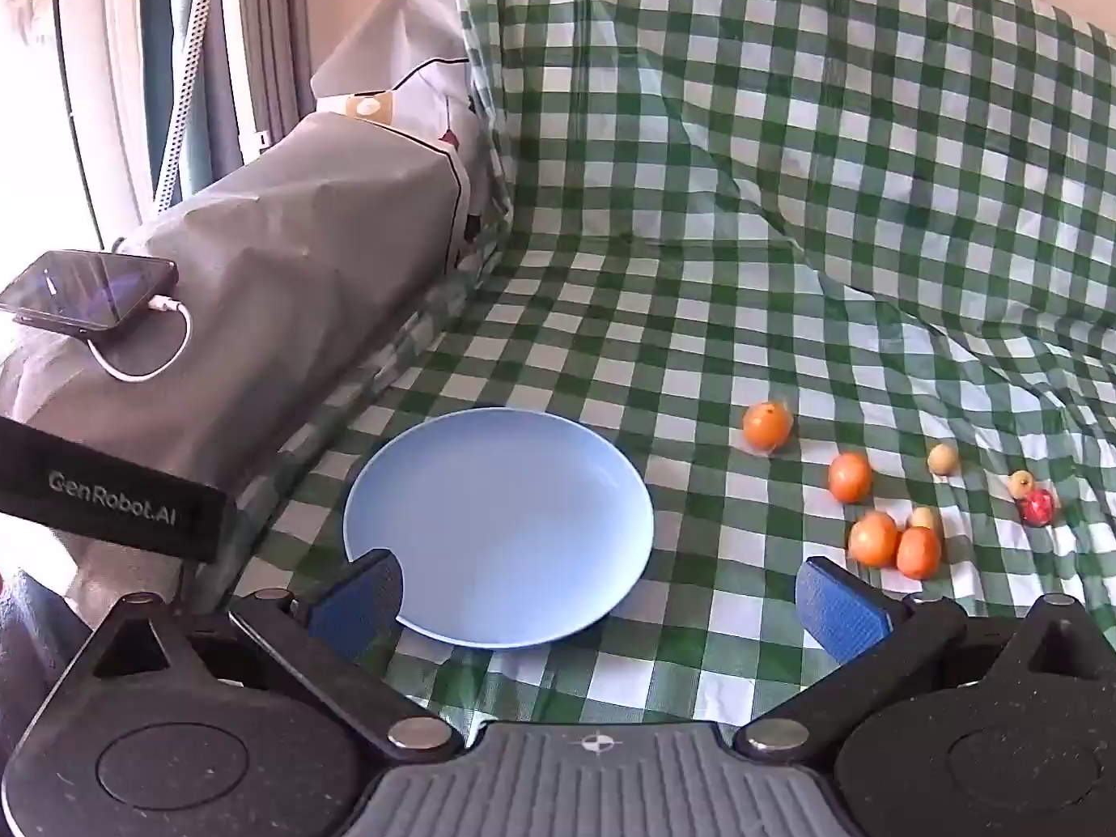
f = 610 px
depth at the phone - 27.5 centimeters
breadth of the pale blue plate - 19.1 centimeters
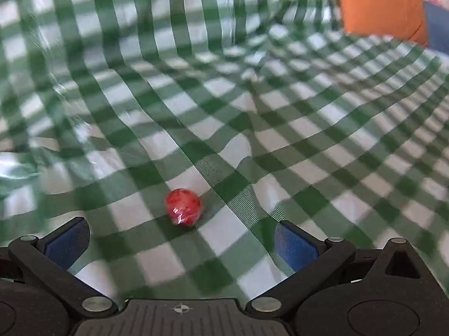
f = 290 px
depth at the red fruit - 21.7 centimeters
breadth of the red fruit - 2.7 centimeters
